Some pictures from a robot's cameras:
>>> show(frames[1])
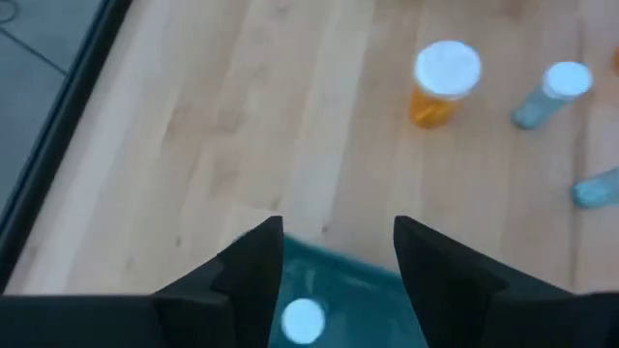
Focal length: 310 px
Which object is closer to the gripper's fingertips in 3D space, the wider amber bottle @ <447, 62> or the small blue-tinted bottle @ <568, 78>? The wider amber bottle.
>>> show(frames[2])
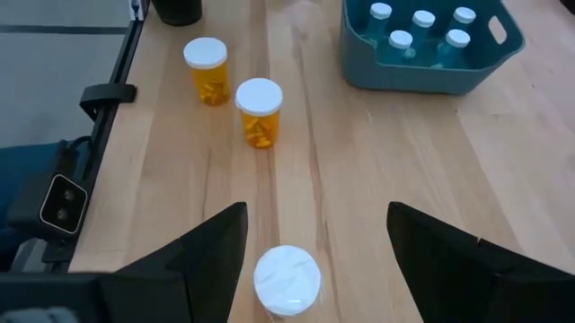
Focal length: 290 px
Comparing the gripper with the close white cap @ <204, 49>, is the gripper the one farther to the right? Yes.
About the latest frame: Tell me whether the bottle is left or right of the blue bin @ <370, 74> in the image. Right.
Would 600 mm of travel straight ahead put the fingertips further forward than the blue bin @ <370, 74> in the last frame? Yes.
